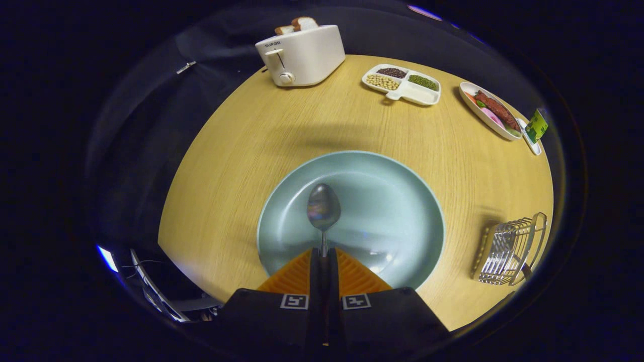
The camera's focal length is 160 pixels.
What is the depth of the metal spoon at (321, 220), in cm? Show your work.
Real size ~ 3.3 cm
Edge pixels: (311, 224), (340, 213)
Size in pixels = sqrt((340 - 311)**2 + (224 - 213)**2) = 31 px
Depth = focal length * real size / size in pixels = 160 * 3.3 / 31 = 17.0 cm
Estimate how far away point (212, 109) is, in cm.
63.8
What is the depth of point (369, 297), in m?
0.062
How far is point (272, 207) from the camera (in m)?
0.183
